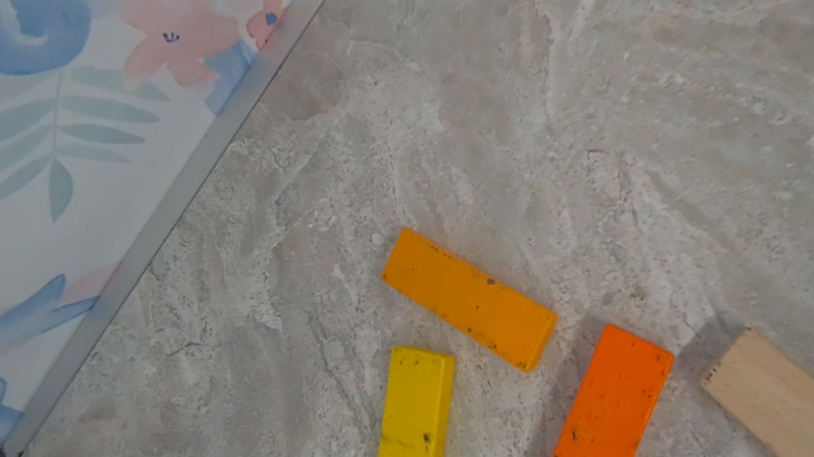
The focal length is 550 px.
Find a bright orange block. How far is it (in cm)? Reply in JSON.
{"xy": [620, 390], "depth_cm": 22.6}
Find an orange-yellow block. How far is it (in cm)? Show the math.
Position in the image: (506, 322)
Edge pixels: (391, 256), (545, 345)
Size in pixels = √((545 - 391)² + (345 - 256)²) = 178 px
Actual size ≈ 8.5 cm
Distance = focal length × actual size / size in pixels = 550 × 8.5 / 178 = 26.3 cm
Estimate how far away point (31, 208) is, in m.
0.335
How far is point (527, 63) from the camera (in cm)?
27.9
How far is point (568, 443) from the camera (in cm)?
23.2
